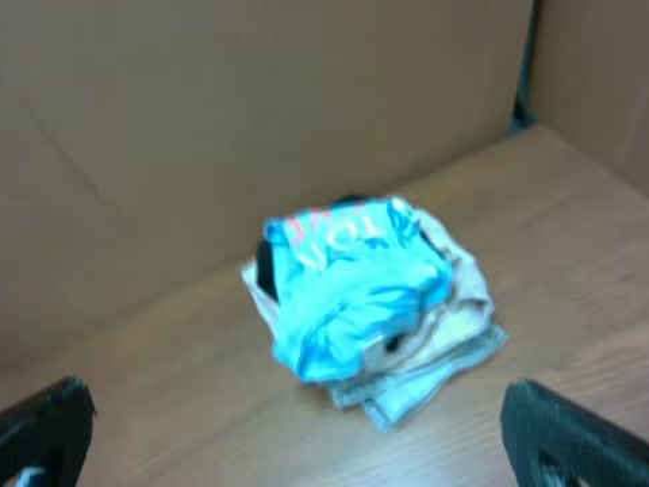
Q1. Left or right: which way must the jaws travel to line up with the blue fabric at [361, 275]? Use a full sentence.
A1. To reach the blue fabric at [361, 275], the hand has to go right.

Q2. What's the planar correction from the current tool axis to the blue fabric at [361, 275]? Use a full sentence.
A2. To line the gripper up with the blue fabric at [361, 275] in its own frame, it should move 0.071 metres right and 0.169 metres down.

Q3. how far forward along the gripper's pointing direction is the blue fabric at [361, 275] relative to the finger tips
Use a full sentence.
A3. The fingertips would draw even with the blue fabric at [361, 275] after a forward move of 0.363 metres.

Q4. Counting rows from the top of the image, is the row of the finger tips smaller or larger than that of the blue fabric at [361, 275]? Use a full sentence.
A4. The row number is larger for the finger tips.

